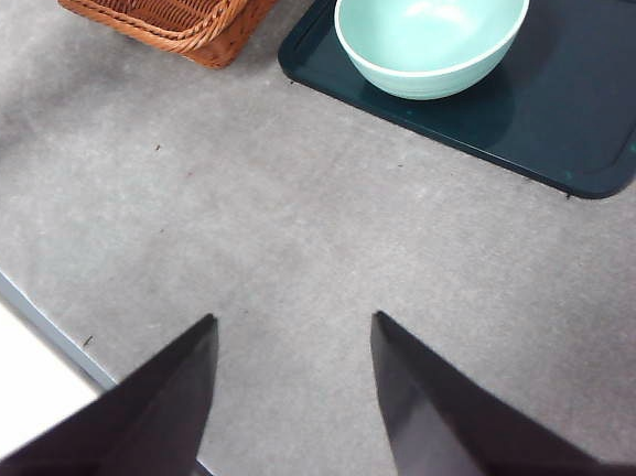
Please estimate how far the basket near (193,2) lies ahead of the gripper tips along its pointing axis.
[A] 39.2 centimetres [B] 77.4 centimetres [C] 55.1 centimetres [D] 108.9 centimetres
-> A
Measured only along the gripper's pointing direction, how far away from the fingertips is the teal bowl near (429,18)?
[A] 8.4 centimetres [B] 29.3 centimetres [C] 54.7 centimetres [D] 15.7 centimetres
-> B
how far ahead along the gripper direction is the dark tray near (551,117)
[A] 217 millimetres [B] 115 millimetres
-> A
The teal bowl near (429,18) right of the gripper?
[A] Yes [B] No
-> A
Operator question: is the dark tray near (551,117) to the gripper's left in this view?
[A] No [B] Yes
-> A
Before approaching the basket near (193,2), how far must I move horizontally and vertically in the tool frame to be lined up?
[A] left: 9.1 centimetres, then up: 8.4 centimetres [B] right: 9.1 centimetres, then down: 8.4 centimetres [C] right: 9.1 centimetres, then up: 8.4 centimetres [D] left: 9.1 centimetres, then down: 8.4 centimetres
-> A
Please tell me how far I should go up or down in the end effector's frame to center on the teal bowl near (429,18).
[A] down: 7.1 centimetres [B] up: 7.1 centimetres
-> B
